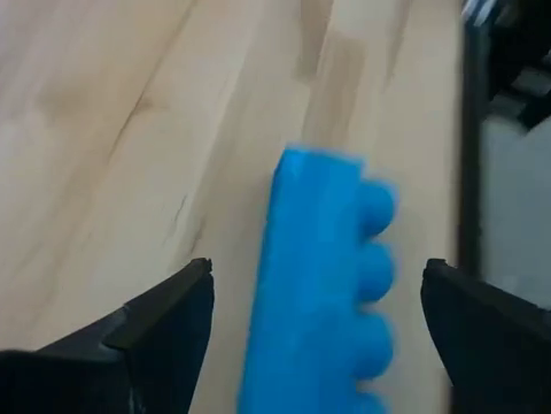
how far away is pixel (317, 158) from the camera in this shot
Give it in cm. 17.2 cm
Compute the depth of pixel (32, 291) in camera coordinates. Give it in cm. 15.7 cm
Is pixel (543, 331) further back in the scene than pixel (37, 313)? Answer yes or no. no
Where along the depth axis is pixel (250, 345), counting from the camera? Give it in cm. 14.1 cm
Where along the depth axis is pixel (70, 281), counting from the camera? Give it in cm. 16.2 cm
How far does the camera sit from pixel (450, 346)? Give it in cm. 8.8 cm
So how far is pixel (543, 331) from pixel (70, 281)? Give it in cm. 16.8 cm
